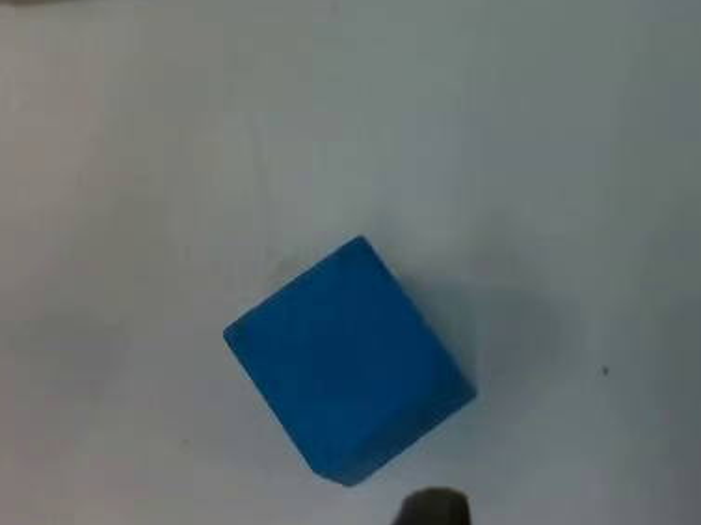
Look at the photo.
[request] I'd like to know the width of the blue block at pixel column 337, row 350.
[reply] 4.8 cm.
